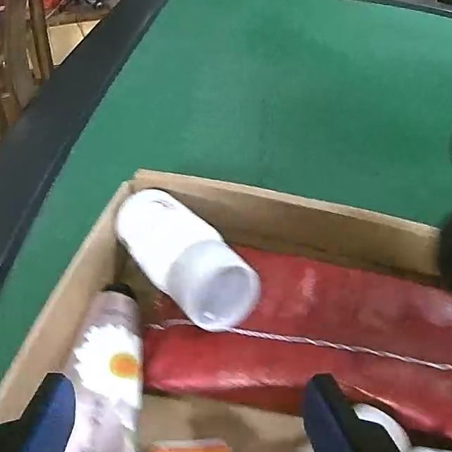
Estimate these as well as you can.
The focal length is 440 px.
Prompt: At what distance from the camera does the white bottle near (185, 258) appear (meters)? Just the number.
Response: 0.16

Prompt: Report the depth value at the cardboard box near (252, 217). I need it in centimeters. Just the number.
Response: 21

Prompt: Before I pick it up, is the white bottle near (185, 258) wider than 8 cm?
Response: No

